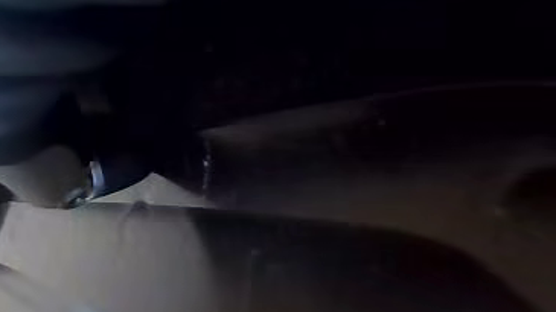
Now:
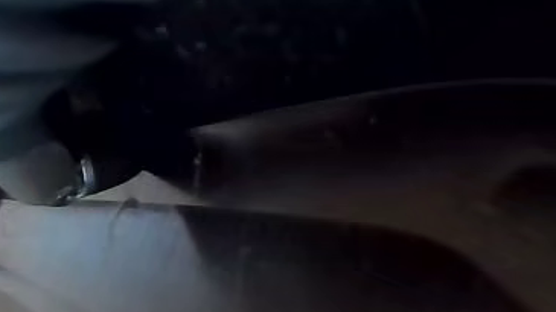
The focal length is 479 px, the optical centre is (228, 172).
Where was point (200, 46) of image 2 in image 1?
moved
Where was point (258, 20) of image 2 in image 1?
moved
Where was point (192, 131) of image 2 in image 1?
moved
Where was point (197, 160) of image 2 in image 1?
moved
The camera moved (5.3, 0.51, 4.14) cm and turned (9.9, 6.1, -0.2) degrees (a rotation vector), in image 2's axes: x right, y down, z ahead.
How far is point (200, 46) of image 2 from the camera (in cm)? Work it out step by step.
Same point in image 1: it moved, so can't triangulate
Depth by eye ≈ 11.4 cm
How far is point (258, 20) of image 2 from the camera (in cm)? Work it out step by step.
Same point in image 1: it moved, so can't triangulate
Depth by eye ≈ 9.9 cm
